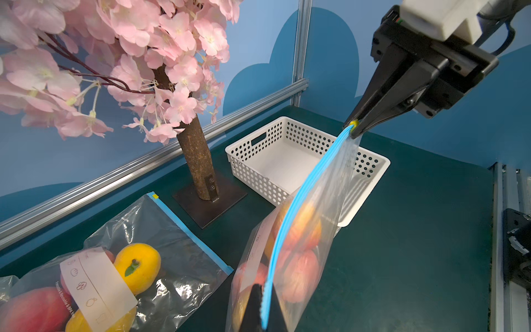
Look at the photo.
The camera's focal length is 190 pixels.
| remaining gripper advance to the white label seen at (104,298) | 0.092 metres |
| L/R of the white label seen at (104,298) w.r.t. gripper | left |
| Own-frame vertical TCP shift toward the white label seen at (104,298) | down |
